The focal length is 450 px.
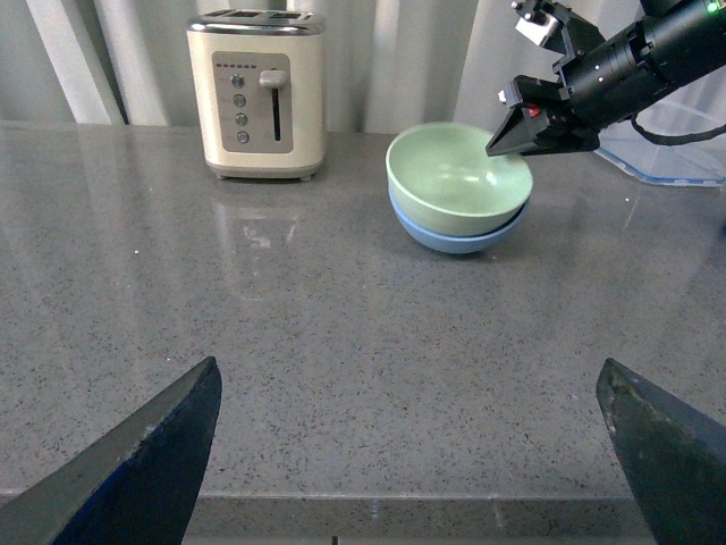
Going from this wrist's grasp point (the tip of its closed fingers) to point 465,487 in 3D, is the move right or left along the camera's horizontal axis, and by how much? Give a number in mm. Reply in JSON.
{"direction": "right", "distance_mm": 45}

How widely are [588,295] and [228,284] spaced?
0.312 metres

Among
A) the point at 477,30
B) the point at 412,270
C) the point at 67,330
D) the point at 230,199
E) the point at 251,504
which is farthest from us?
the point at 477,30

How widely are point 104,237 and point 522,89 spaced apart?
1.356 feet

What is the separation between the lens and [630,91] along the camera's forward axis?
0.340 meters

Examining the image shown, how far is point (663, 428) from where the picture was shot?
0.081 metres

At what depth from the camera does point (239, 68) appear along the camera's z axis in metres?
0.491

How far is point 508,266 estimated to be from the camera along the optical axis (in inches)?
16.93

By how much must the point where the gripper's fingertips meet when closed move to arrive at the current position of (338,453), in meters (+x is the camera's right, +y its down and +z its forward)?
(-0.022, 0.075, 0.147)

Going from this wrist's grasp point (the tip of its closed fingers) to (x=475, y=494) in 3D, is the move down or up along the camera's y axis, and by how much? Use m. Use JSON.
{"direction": "down", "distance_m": 0.089}

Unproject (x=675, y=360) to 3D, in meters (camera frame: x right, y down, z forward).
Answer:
(0.228, 0.059, 0.327)

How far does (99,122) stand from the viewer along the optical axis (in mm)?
781

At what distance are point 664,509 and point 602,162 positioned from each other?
0.754 m

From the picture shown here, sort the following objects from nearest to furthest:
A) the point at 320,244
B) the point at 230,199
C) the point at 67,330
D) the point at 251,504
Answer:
1. the point at 251,504
2. the point at 67,330
3. the point at 320,244
4. the point at 230,199

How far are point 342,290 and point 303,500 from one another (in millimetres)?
188

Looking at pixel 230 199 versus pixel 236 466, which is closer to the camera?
pixel 236 466

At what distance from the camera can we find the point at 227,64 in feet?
1.602

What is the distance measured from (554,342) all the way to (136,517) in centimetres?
32.2

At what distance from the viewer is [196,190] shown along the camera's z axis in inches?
22.13

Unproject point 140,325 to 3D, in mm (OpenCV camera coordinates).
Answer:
(-166, 34, 337)

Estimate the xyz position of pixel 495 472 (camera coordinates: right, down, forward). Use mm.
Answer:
(71, 104, 243)

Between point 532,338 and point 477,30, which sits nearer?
point 532,338

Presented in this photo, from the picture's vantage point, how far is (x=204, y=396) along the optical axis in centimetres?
9.0

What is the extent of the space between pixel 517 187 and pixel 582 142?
0.067 meters

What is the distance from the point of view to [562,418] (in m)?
0.276

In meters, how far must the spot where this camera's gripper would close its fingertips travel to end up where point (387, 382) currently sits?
0.200
